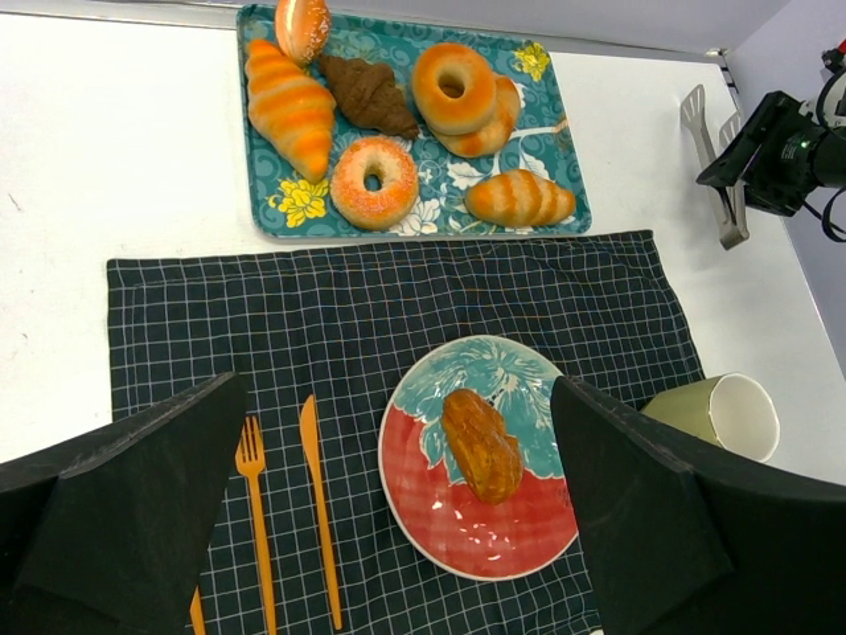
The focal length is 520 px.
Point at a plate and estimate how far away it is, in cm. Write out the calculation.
Pixel: (480, 541)
Endpoints: (460, 339), (487, 579)
Span in the image = sqrt((487 - 460)**2 + (579 - 339)**2) = 242 px
Physical span ~ 21.0 cm
Depth = focal length * physical span / span in the image = 520 * 21.0 / 242 = 45.1 cm
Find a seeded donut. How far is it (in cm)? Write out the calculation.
Pixel: (380, 158)
Endpoints: (343, 155), (408, 213)
Span in the image = sqrt((408 - 343)**2 + (213 - 155)**2) = 87 px
Physical span ~ 8.3 cm
Depth = focal length * physical span / span in the image = 520 * 8.3 / 87 = 49.6 cm
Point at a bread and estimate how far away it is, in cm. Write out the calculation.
Pixel: (292, 109)
Endpoints: (246, 64), (330, 148)
Span in the image = sqrt((330 - 246)**2 + (148 - 64)**2) = 119 px
Physical span ~ 11.5 cm
Depth = focal length * physical span / span in the image = 520 * 11.5 / 119 = 50.3 cm
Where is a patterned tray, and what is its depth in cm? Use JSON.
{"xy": [292, 208], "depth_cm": 49.6}
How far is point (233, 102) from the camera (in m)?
0.505
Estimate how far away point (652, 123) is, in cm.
69.5
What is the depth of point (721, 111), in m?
0.753
